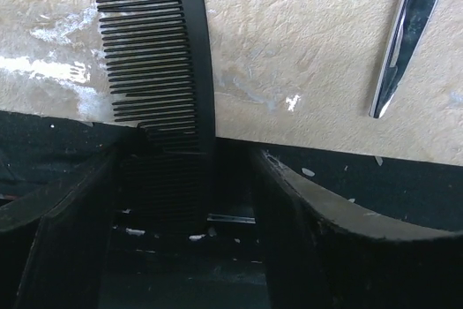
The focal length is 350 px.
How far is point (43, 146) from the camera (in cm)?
13.0
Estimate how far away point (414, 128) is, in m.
0.130
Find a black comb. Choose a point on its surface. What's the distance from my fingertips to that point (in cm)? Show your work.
Where the fingertips would meet: at (184, 156), depth ≈ 14.9 cm
Black comb: at (154, 25), depth ≈ 11.8 cm
Ahead = object depth - fingertip depth = 11.8 - 14.9 = -3.1 cm
Right of the fingertips ≈ -1.0 cm
Down from the fingertips ≈ -4.8 cm
Distance = √(ahead² + right² + down²) = √((-3.1)² + (-1.0)² + (-4.8)²) = 5.8 cm
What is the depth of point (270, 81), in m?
0.124
